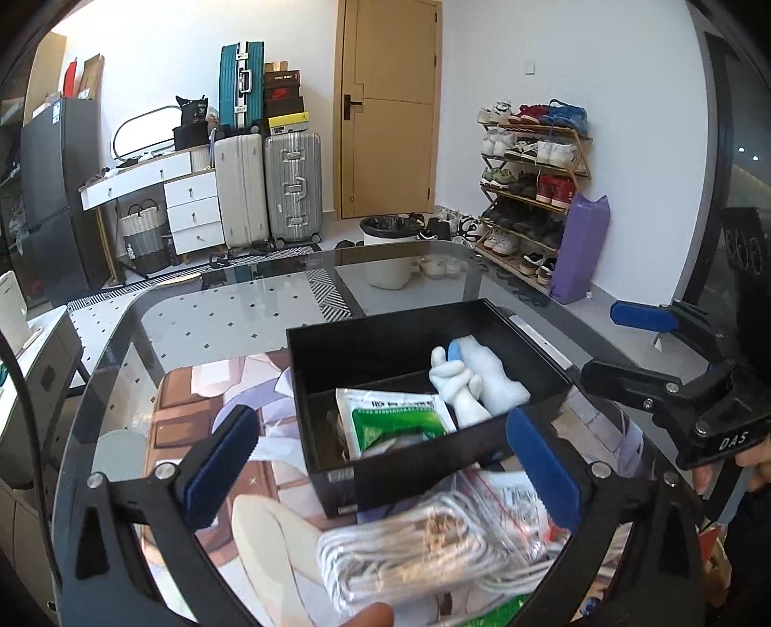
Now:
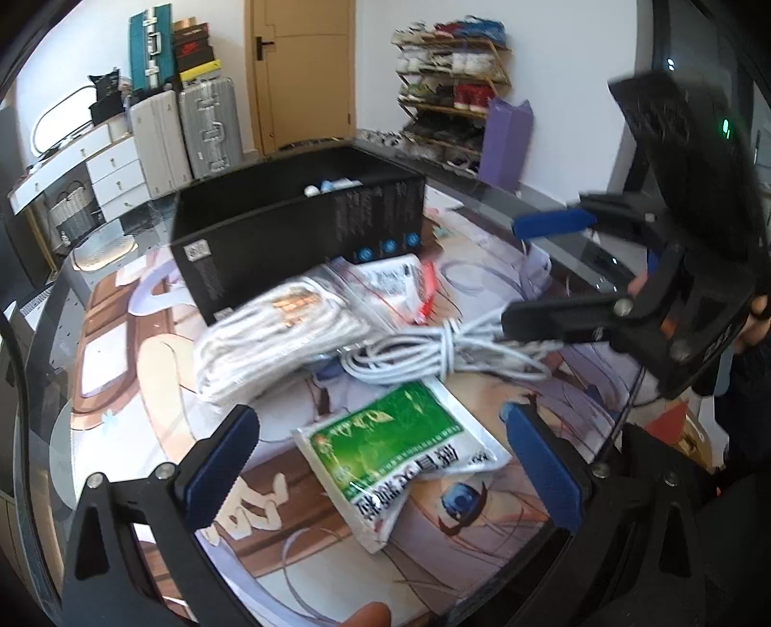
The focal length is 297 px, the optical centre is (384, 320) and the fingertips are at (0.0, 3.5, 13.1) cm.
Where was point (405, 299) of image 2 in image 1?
[538, 529]
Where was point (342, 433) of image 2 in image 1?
out of view
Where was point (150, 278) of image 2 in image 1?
[236, 402]
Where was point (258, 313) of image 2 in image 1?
[398, 532]
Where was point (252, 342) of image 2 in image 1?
[393, 564]
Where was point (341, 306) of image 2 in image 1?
[485, 538]
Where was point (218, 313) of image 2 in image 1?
[343, 509]
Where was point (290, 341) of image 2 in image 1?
[434, 571]
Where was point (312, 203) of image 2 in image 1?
[464, 434]
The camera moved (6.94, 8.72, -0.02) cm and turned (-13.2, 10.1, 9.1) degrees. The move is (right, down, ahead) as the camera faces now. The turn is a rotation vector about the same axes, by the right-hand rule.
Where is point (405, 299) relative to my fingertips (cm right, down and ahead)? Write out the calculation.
Match in image 1: (538, 529)
Lens distortion: too large to triangulate
Depth by eye ≈ 16.2 cm
Right of the camera = (x - centre x) × depth / focal length = (405 - 384) × 16.2 / 297 = 1.1 cm
Down from the camera = (y - centre y) × depth / focal length = (299 - 320) × 16.2 / 297 = -1.1 cm
Offset = (right, down, depth) - fingertips = (1.1, -1.1, 16.2) - (0.0, 3.5, 13.1) = (1.1, -4.6, 3.1) cm
Would closing now pinch that exact spot? no
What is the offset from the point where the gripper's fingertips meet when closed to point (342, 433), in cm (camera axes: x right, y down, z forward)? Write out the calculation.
Match in image 1: out of view, so can't triangulate
Depth by eye ≈ 13.1 cm
Right of the camera ≈ -1.9 cm
Down from the camera ≈ 5.3 cm
Offset = (right, down, depth) - fingertips = (-1.9, 5.3, 13.1) - (0.0, 3.5, 13.1) = (-1.9, 1.8, 0.0) cm
Would closing now pinch that exact spot? maybe
